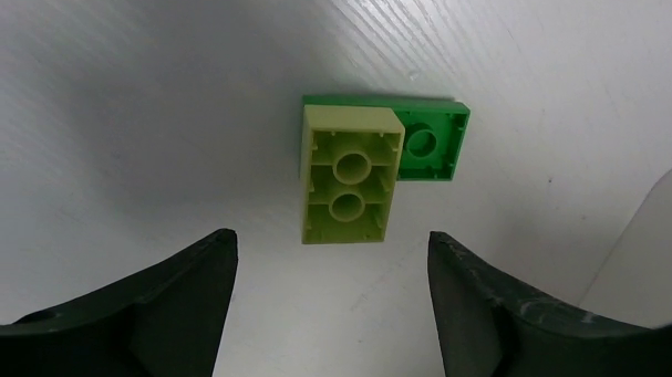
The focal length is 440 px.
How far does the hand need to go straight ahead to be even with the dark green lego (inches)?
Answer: approximately 1.9 inches
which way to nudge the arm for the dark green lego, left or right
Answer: right
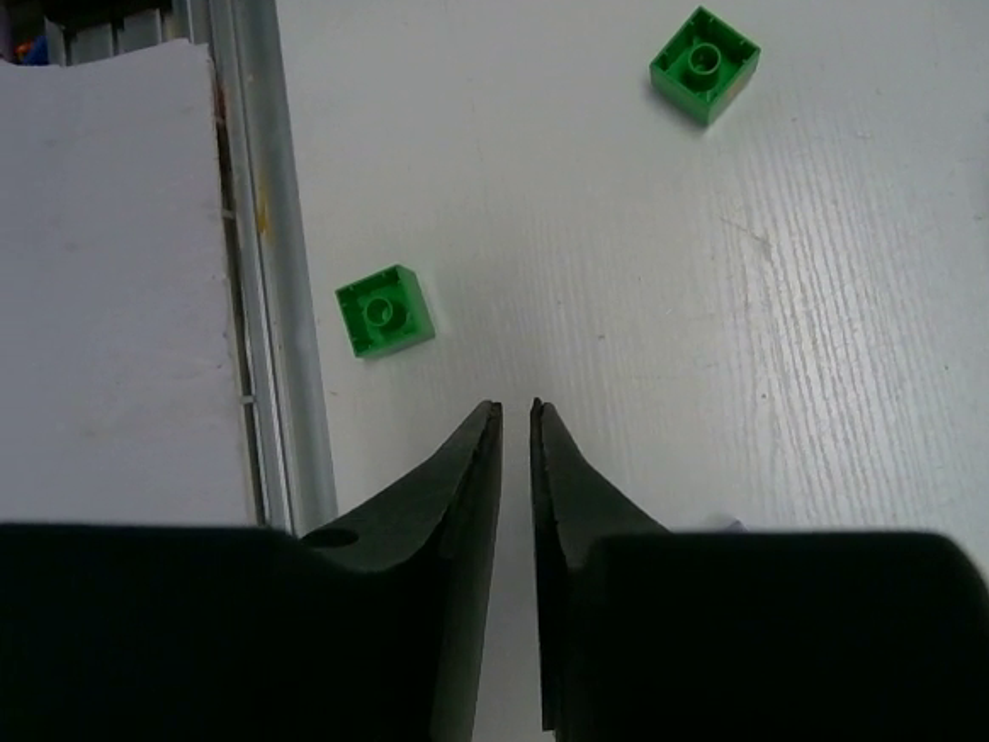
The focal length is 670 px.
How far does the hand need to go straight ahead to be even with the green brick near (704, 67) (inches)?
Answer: approximately 7.3 inches
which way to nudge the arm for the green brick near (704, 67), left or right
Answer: right
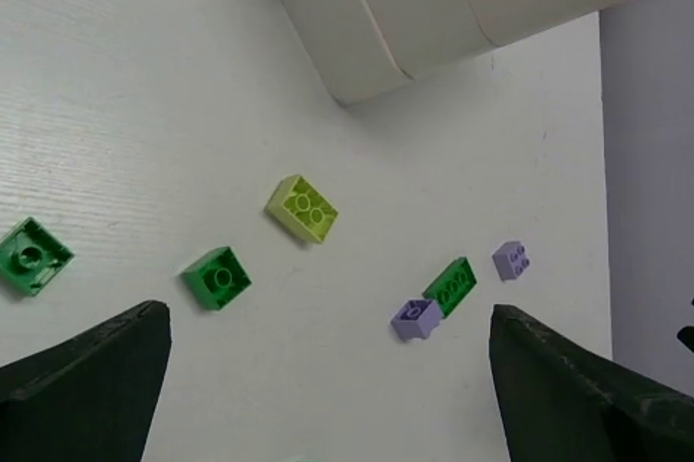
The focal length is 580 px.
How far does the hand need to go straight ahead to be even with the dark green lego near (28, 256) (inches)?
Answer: approximately 4.7 inches
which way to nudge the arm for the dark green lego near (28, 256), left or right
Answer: left
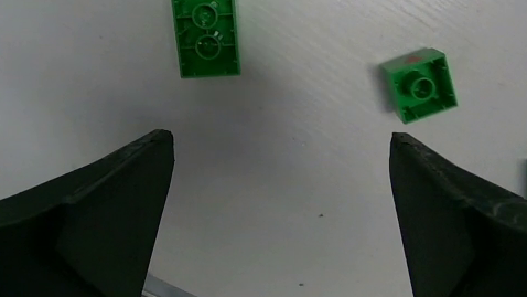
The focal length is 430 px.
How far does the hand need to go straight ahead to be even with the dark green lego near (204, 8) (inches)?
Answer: approximately 3.6 inches
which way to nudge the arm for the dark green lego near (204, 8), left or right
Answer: left
